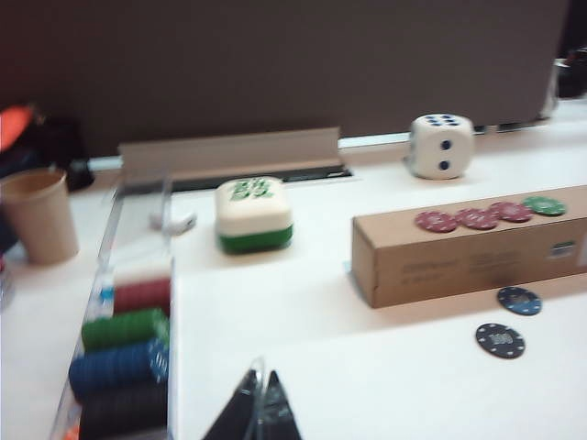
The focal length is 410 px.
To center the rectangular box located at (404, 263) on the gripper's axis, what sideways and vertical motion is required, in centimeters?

10.0 centimeters to the right, then 13.6 centimeters down

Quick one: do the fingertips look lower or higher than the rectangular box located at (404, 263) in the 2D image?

Lower

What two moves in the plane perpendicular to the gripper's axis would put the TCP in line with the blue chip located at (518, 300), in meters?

0.211 meters to the right, then 0.176 meters down

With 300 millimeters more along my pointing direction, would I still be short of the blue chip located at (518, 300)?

No

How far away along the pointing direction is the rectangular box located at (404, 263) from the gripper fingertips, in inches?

9.7 inches

